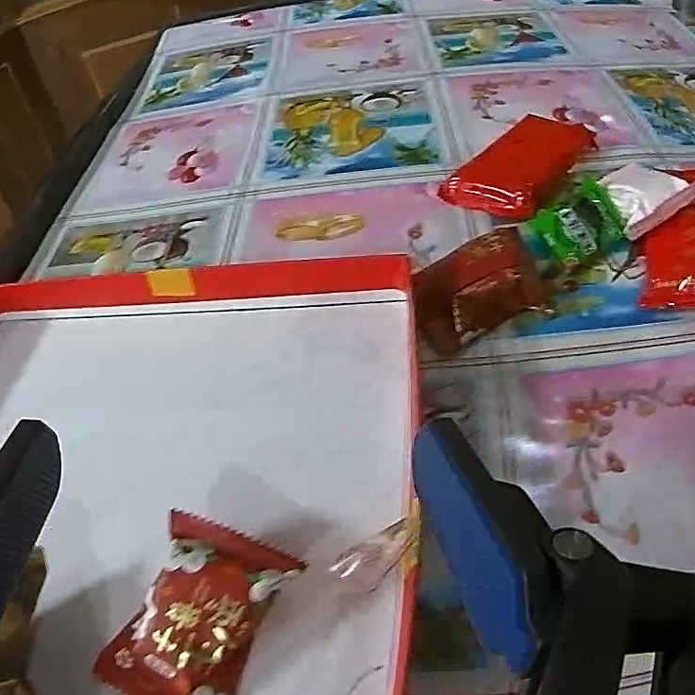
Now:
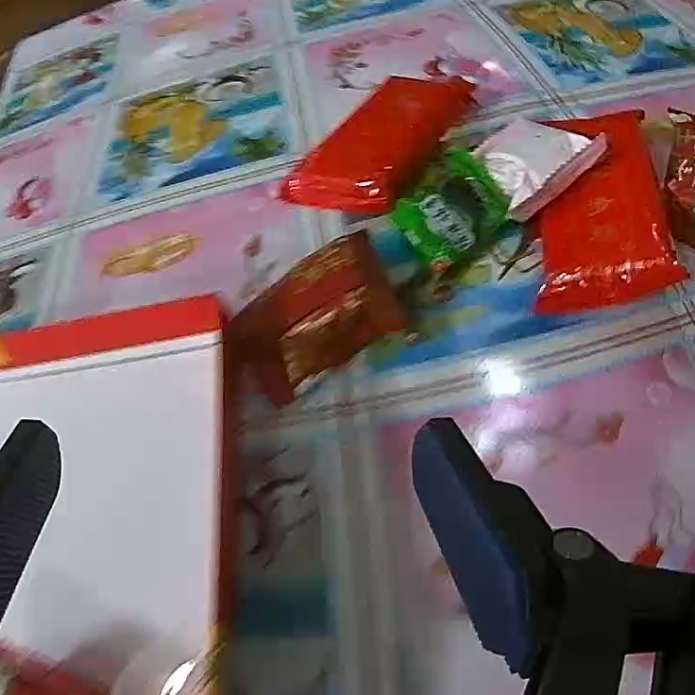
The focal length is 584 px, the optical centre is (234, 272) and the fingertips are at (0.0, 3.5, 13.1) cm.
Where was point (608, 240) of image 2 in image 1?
out of view
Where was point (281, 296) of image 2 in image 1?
[453, 265]
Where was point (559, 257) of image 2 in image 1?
[659, 270]
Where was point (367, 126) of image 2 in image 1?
[513, 150]
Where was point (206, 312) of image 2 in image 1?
[398, 268]
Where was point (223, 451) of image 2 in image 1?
[415, 379]
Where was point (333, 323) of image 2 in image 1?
[495, 291]
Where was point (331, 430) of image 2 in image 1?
[486, 374]
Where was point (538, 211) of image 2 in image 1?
[645, 234]
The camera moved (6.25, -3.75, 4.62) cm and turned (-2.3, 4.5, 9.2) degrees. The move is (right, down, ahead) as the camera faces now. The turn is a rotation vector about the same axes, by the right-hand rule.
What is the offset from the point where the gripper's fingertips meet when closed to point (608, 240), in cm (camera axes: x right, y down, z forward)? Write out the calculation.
Same point in image 1: out of view, so can't triangulate
Depth: about 18.7 cm
Right of the camera: about 14.1 cm
Down from the camera: about -1.2 cm
From the fingertips = (right, down, depth) - fingertips = (14.1, -1.2, 18.7) - (0.0, 3.5, 13.1) = (14.1, -4.7, 5.6) cm
Between the fingers? no
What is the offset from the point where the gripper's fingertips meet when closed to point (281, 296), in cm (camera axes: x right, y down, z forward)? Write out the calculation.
Same point in image 1: (453, 265)
Lens distortion: too large to triangulate
Depth: about 22.9 cm
Right of the camera = (x - centre x) * depth / focal length = (281 - 234) * 22.9 / 584 = 1.8 cm
Down from the camera = (y - centre y) * depth / focal length = (296 - 272) * 22.9 / 584 = 0.9 cm
From the fingertips = (right, down, depth) - fingertips = (1.8, 0.9, 22.9) - (0.0, 3.5, 13.1) = (1.8, -2.6, 9.8) cm
Between the fingers? no
